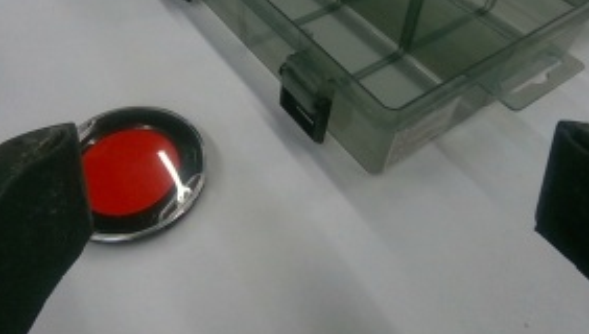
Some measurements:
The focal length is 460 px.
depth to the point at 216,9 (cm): 23.3
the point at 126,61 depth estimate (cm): 21.8
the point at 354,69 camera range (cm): 21.6
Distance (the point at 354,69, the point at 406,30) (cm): 3.0
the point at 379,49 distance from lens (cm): 22.5
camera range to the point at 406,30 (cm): 21.2
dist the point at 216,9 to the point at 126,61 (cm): 5.4
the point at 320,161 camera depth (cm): 18.6
